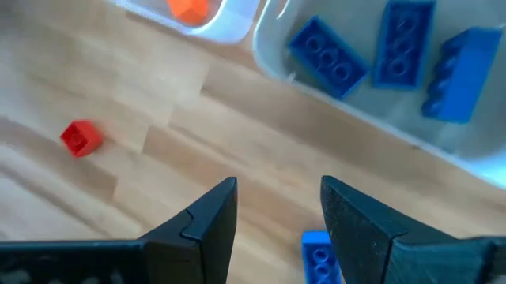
Q1. Answer down or up: on screen, which way is the blue brick located at (408,16) from the red block located at (81,137)?
A1. up

Q2. Work out the camera-relative left/right, up/down and forward/back move that takes the red block located at (81,137) to the spot where the blue block located at (324,54) is. Use centimeters.
A2. 26 right, 7 up, 8 back

Q3. which way does the blue block located at (324,54) need to move to get to the blue brick located at (408,16)? left or right?
A3. right

Q4. Do you think the blue block located at (324,54) is narrow enough for the gripper fingers if they open to 6 centimetres?
A4. yep

Q5. Which is it for the red block located at (81,137) to reach the blue brick located at (408,16): farther from the camera, or closer to it?
A5. closer

Q6. Estimate the width of the red block located at (81,137): is it above 2 centimetres?
A6. yep

